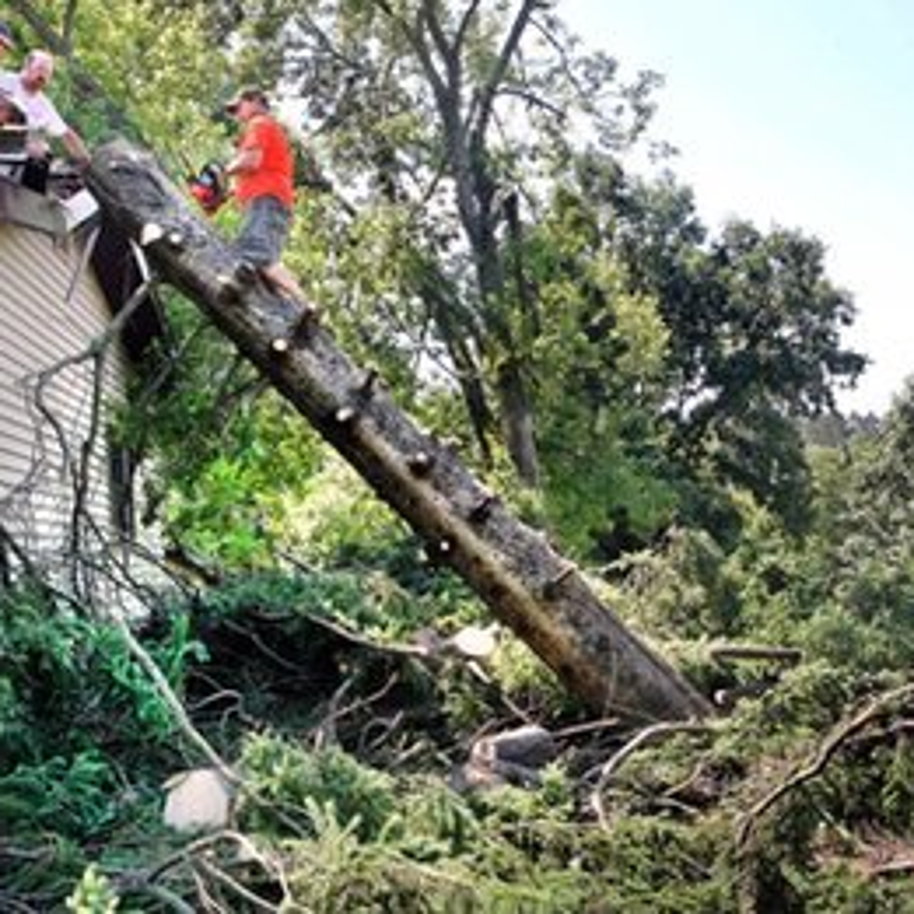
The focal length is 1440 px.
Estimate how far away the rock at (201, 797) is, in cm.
644.1
